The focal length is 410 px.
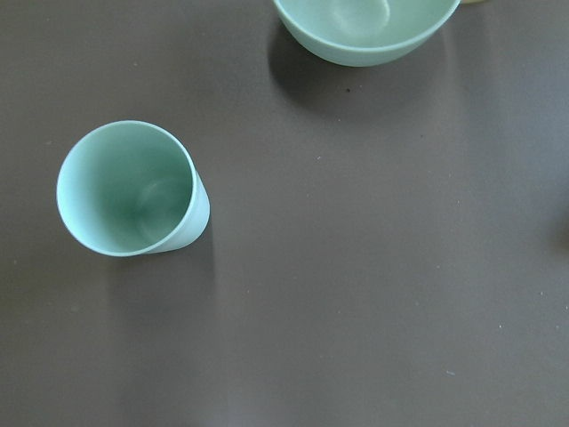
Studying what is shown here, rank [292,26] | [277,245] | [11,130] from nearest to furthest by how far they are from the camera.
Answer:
1. [292,26]
2. [277,245]
3. [11,130]

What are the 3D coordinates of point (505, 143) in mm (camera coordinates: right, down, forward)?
(163, -51, 304)

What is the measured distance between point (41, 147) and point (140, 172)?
0.319ft

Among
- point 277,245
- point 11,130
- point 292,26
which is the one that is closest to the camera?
point 292,26

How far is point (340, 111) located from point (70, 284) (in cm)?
23.7

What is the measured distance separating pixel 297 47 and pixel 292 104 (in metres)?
0.05

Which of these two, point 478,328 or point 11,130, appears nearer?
point 478,328

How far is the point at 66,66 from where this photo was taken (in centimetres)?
32.9

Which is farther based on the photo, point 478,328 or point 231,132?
point 231,132

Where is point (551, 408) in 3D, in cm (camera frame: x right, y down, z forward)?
(17.7, 13.1, 27.2)

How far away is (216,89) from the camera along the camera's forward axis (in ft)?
1.05

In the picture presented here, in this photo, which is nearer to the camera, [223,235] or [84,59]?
[223,235]

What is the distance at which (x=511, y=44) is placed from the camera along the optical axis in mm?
317

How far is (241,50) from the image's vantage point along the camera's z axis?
0.33 metres

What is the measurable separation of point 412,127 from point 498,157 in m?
0.07

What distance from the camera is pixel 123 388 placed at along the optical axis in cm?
28.5

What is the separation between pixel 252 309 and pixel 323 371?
65mm

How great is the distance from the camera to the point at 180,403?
282 mm

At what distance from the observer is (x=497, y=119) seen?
0.31 meters

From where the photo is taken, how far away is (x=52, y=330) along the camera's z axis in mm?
294

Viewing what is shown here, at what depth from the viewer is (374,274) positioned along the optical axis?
0.957ft

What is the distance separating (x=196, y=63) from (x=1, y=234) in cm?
19.7

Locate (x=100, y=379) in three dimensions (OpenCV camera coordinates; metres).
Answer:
(-0.130, 0.117, 0.287)
